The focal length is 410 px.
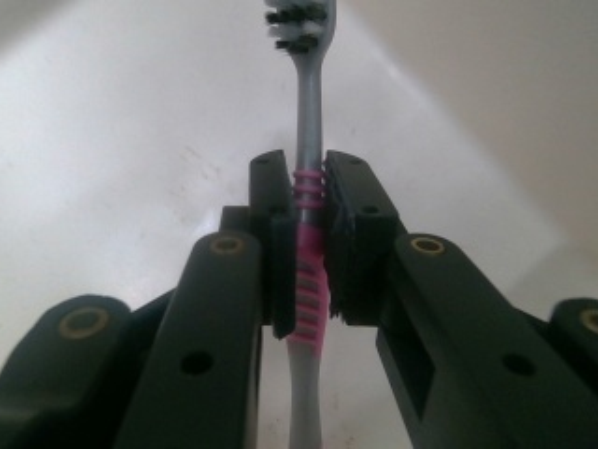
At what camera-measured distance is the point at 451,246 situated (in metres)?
0.083

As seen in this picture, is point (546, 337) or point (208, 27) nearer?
point (546, 337)

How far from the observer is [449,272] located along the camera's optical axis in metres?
0.074

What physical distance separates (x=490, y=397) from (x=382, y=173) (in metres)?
0.117

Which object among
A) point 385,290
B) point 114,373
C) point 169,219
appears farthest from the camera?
point 169,219

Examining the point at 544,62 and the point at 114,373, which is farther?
the point at 544,62

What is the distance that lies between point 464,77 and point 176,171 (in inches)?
4.79

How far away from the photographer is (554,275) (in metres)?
0.157

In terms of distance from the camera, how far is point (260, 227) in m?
0.088

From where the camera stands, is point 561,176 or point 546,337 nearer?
point 546,337

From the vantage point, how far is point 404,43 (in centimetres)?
16.7

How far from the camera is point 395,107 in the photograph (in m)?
0.163

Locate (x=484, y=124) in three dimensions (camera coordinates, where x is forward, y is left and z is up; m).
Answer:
(0.165, -0.074, 0.040)

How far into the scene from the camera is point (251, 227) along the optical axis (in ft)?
0.295

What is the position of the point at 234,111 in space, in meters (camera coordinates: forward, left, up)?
(0.160, 0.026, 0.045)

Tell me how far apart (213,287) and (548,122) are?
0.521ft

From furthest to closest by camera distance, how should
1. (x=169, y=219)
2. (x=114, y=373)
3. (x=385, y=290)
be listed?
(x=169, y=219) → (x=385, y=290) → (x=114, y=373)

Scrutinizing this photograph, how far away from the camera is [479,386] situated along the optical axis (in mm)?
52

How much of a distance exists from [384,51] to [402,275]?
0.394 ft

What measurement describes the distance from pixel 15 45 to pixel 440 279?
0.608 ft

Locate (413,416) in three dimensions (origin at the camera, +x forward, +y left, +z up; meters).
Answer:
(0.071, -0.020, -0.033)

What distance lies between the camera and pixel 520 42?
0.170 m

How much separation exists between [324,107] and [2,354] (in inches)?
6.08
